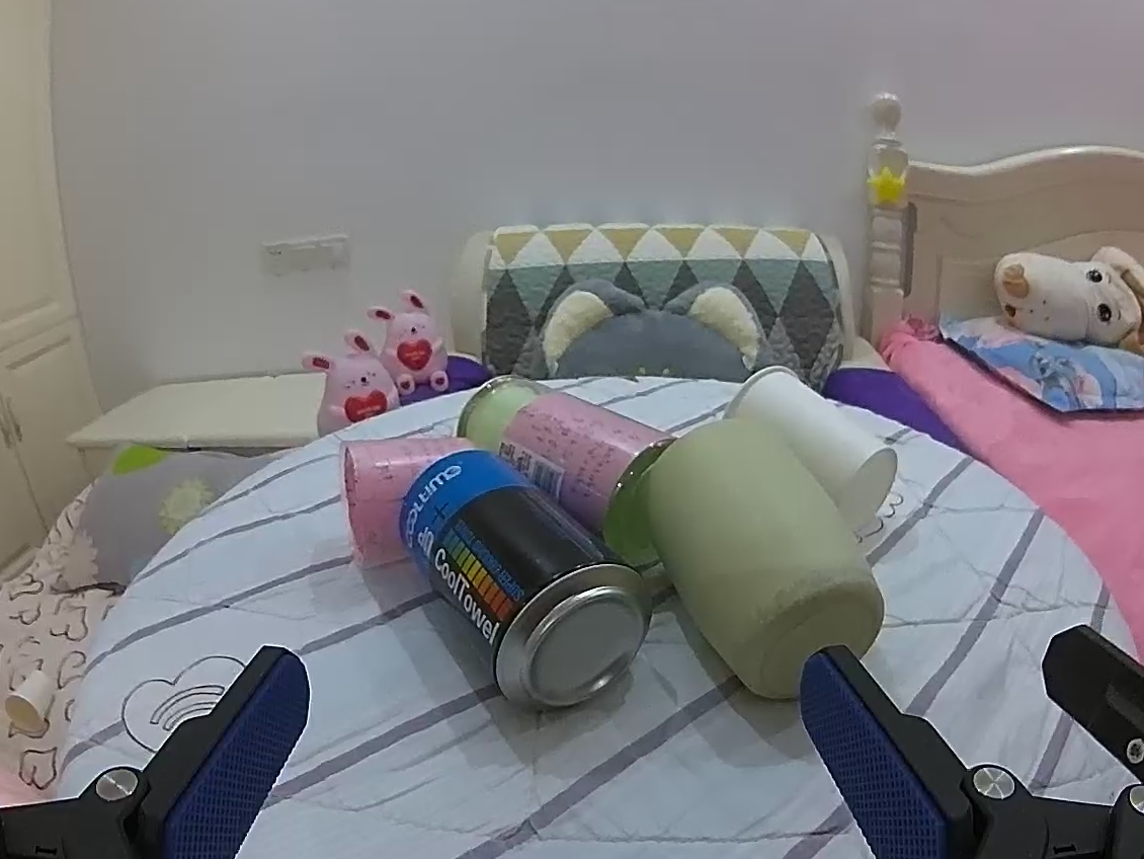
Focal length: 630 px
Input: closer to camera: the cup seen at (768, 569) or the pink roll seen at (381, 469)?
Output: The cup
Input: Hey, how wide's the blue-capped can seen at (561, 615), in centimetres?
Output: 5.3 cm
